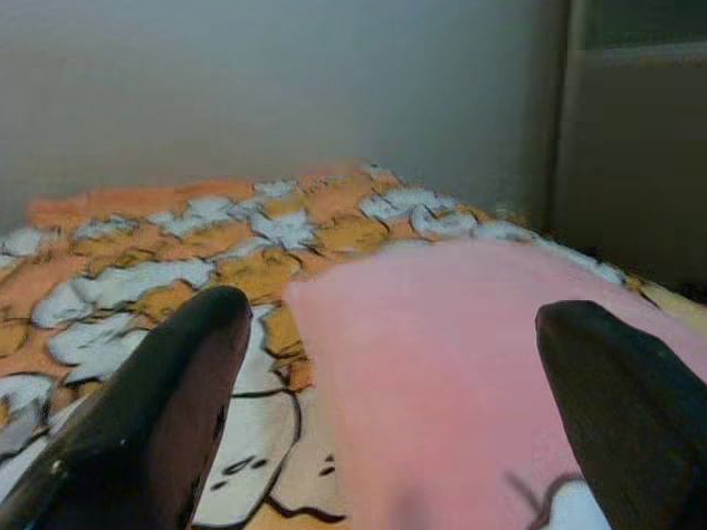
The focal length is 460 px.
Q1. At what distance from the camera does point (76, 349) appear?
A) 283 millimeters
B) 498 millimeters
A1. B)

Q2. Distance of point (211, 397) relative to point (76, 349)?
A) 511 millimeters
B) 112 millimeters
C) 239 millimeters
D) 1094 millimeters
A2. A)

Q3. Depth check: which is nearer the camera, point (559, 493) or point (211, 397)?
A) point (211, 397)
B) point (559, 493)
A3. A)

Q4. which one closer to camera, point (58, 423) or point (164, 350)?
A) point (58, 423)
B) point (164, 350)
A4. B)

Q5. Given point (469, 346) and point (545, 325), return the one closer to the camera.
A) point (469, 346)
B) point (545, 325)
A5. B)

